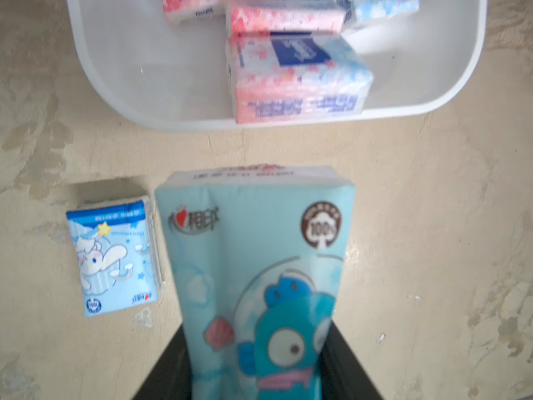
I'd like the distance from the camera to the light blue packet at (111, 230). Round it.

About 19 cm.

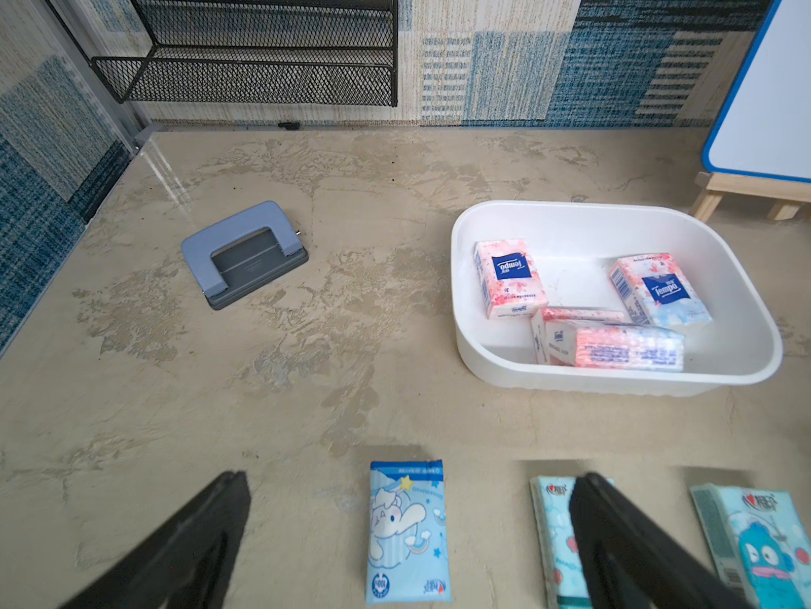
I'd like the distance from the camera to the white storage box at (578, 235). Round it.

About 34 cm.

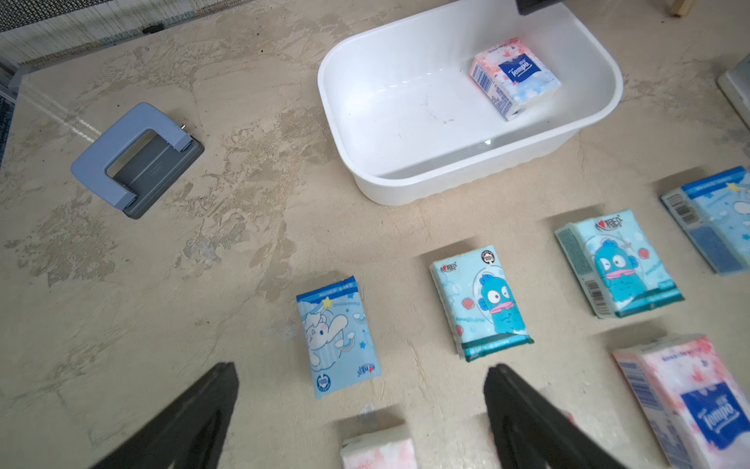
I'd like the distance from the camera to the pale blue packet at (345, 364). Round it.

About 19 cm.

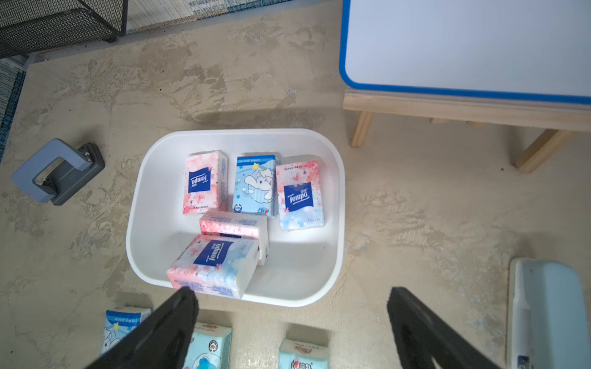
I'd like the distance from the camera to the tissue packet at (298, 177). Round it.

About 25 cm.

